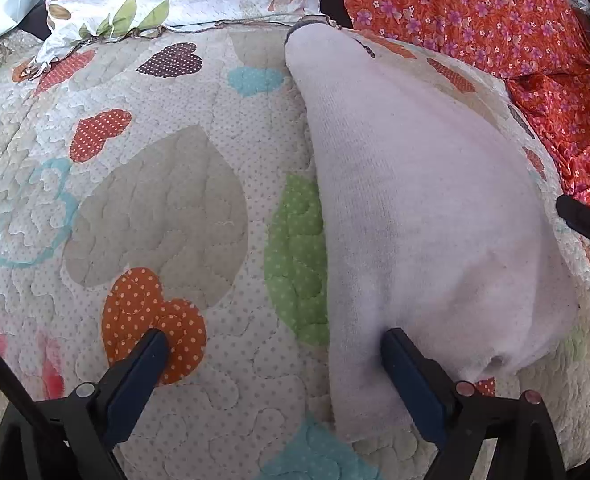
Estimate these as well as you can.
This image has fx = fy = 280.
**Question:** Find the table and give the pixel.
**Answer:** I can't spot any table.

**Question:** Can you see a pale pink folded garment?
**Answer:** Yep.

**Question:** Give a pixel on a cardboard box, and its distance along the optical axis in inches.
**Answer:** I can't find the cardboard box in this picture.

